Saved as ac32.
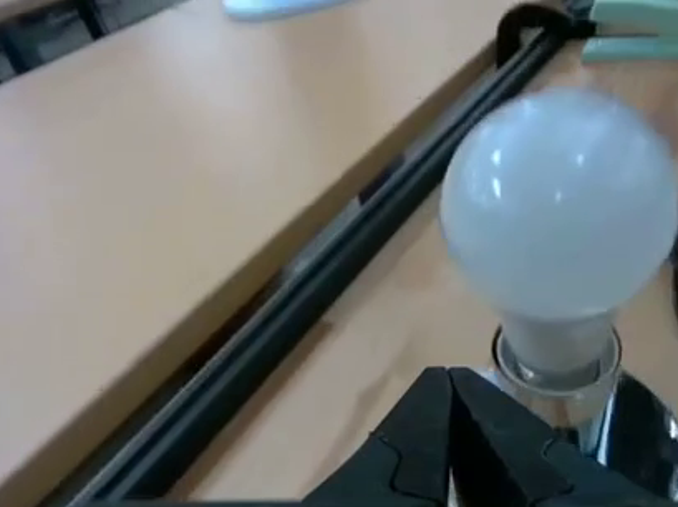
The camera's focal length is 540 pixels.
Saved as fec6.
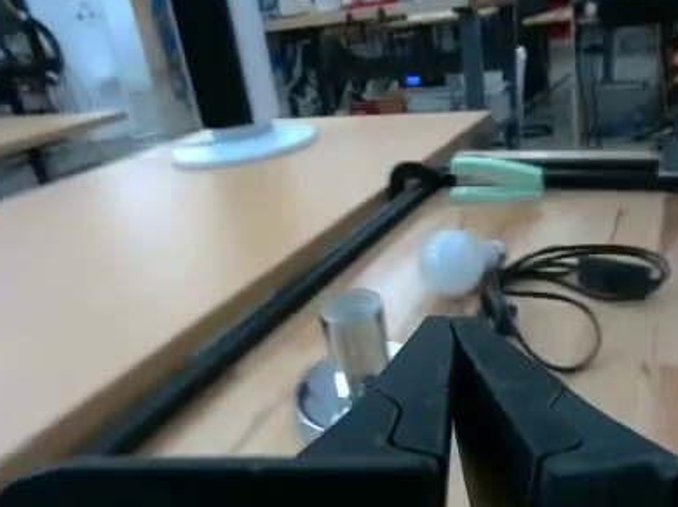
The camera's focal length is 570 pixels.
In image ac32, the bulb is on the right.
